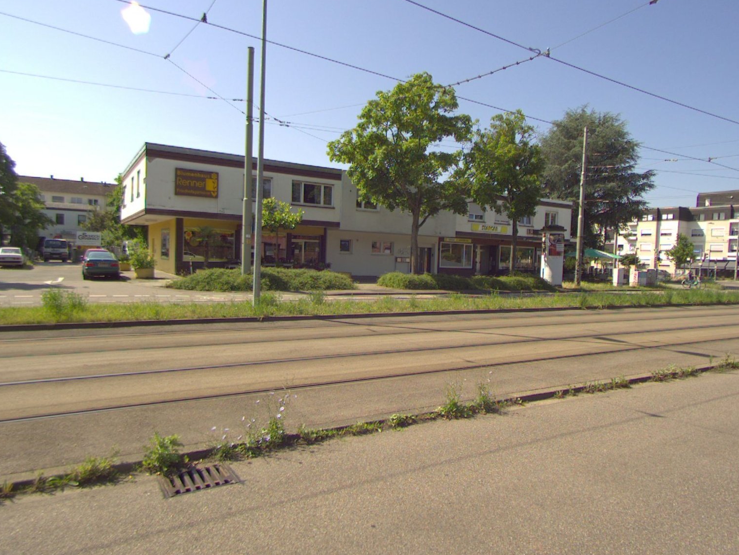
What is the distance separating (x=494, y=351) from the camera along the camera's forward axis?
850cm

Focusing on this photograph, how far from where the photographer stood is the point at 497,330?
11.0 metres

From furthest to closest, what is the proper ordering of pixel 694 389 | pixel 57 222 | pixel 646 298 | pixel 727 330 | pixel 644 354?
pixel 57 222, pixel 646 298, pixel 727 330, pixel 644 354, pixel 694 389

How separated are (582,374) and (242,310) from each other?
736 centimetres

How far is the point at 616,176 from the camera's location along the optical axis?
52.6m

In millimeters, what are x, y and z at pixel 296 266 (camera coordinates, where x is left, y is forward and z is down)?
(4237, 27607, -632)

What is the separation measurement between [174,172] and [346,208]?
436 inches

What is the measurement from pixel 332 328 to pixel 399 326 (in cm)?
166

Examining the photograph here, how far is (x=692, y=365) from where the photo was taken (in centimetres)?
805

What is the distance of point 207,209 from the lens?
27.3 m

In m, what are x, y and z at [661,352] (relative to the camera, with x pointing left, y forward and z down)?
(-5.36, 9.09, 1.33)

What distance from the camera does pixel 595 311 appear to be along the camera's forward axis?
636 inches

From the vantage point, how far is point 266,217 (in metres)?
26.2

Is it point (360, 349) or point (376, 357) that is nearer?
point (376, 357)

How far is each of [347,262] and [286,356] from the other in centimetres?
2738

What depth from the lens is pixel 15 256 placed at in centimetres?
3256

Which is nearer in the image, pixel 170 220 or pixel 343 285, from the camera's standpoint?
pixel 343 285

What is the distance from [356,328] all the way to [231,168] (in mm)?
20402

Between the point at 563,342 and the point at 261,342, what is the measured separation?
590 cm

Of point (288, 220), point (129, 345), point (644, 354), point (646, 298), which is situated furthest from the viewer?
point (288, 220)

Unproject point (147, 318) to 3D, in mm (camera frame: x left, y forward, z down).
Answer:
(4588, 9780, 815)

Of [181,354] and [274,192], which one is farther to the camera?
[274,192]

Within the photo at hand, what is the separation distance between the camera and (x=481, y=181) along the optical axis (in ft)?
91.7
